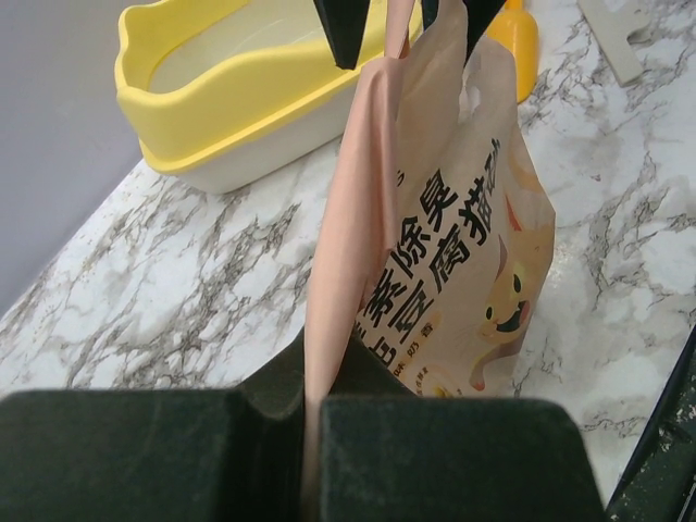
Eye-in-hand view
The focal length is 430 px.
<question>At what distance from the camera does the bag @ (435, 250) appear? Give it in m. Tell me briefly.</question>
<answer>The range from the camera to the bag @ (435, 250) is 0.184 metres.</answer>
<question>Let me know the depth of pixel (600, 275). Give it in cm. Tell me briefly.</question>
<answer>Along the camera's viewing axis, pixel (600, 275) is 33.8 centimetres out.</answer>
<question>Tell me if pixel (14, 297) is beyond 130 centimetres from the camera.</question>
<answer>No</answer>
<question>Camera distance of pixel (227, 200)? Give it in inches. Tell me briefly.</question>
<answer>The z-distance from the camera to pixel (227, 200) is 21.3 inches.</answer>
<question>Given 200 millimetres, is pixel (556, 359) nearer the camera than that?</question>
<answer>No</answer>
